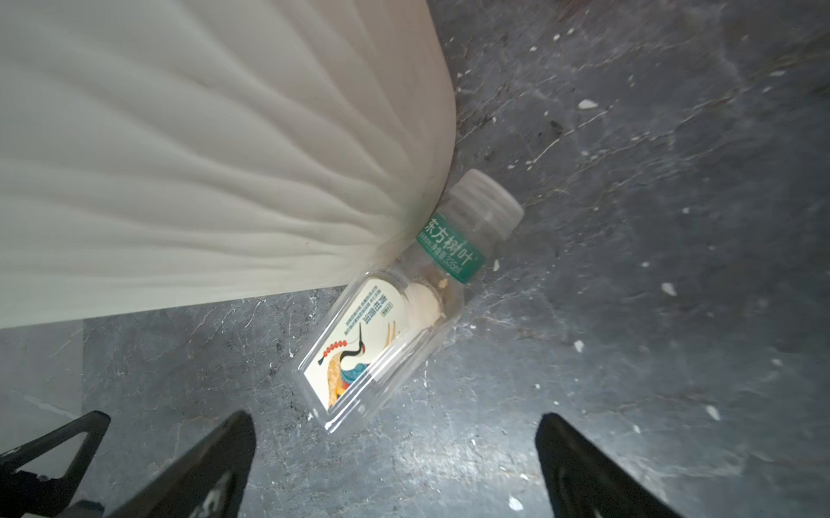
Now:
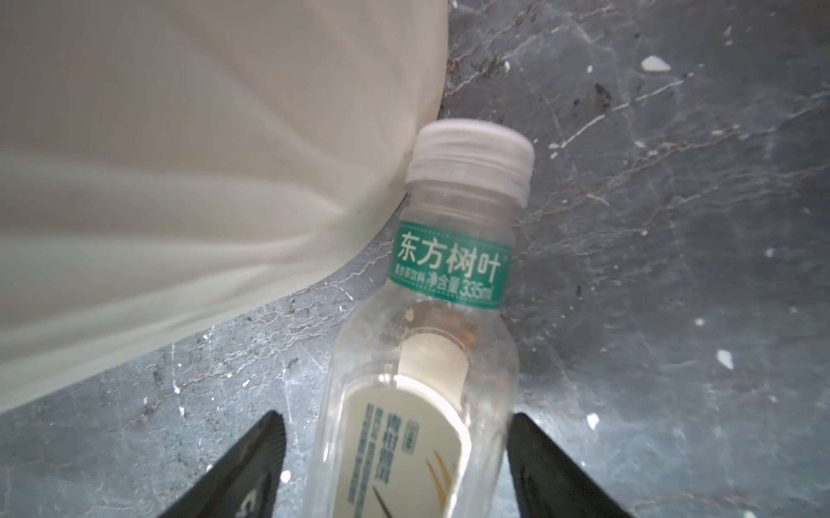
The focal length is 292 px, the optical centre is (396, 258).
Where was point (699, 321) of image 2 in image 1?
[645, 264]
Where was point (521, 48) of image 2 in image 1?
[501, 108]
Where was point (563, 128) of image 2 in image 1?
[533, 151]
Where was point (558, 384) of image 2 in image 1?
[550, 321]
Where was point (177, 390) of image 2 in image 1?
[291, 355]
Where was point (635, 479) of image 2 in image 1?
[617, 388]
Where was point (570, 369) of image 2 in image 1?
[557, 309]
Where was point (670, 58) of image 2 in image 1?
[596, 99]
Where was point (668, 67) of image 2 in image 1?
[596, 105]
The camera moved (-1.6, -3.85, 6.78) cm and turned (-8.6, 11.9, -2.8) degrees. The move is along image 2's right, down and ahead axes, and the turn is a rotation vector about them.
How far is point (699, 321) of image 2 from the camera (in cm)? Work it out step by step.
In image 1: (645, 264)
Lens distortion: small
Corrected for the turn = (645, 264) rotated by (8.6, -11.9, 2.8) degrees = (556, 231)
Disparity in x = 556 - 699 = -143 px
Pixels from centre = 556 - 396 = 160 px
Depth = (focal length * move right - pixels from centre * move ahead) / disparity = (292 * (-1.6) - 160 * 6.78) / (-143) = (-467.2 - 1084.8) / (-143) = -1552 / (-143) = 10.9 cm
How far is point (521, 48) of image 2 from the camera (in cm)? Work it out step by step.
In image 1: (501, 108)
Lens distortion: small, but non-square pixels can throw off triangulation
Depth by eye ~ 12.0 cm
